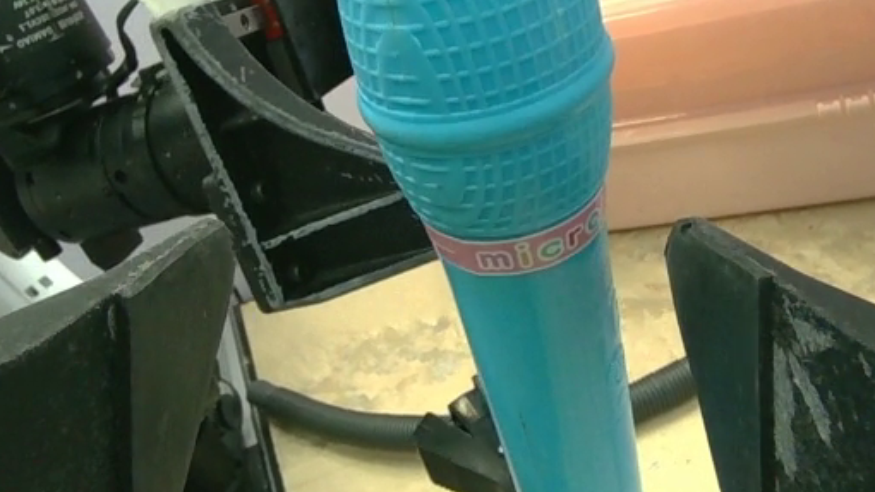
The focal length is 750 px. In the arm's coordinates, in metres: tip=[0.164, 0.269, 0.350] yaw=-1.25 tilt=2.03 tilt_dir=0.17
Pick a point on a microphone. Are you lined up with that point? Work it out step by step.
Microphone: pixel (508, 230)
Where the gripper would land if lowered straight down: (523, 438)
Error right in the image ≈ 0.014 m (measured parallel to the ground, though from here the point appears left of the landing spot)
Error up in the image ≈ -0.021 m (measured parallel to the ground, though from here the point appears above the landing spot)
Image right, in the arm's axes = (cos(yaw), sin(yaw)) = (cos(-1.25), sin(-1.25)) = (0.315, -0.949)
Image up, in the arm's axes = (-sin(yaw), cos(yaw)) = (0.949, 0.315)
Move = error right × image right + error up × image up = 0.014 × (0.315, -0.949) + (-0.021) × (0.949, 0.315) = (-0.016, -0.020) m
New position = tip + move = (0.164, 0.269) + (-0.016, -0.020) = (0.148, 0.249) m
Distance to move = √((-0.016)² + (-0.020)²) = 0.026 m
Lined up (within 0.02 m)? 0.026 ≥ 0.02, so no
